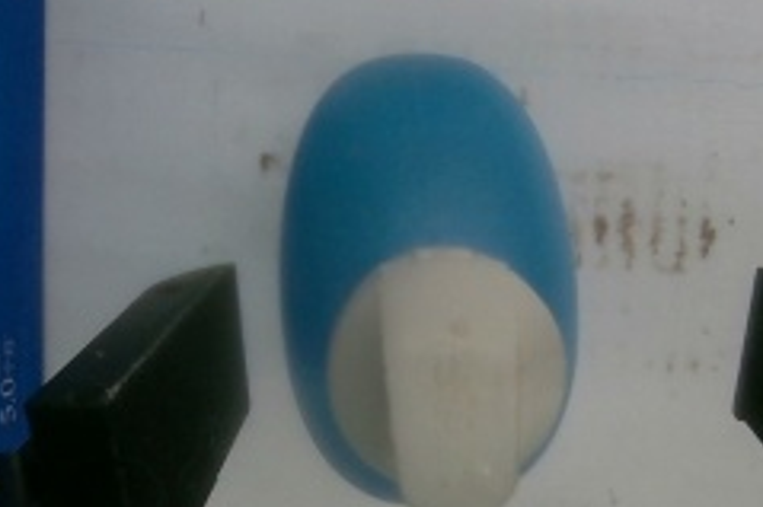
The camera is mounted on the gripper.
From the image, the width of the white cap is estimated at 0.03 m.
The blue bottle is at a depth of 0.10 m.
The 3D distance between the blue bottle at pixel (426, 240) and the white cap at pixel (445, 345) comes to 0.02 m.
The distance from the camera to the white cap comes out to 0.09 m.
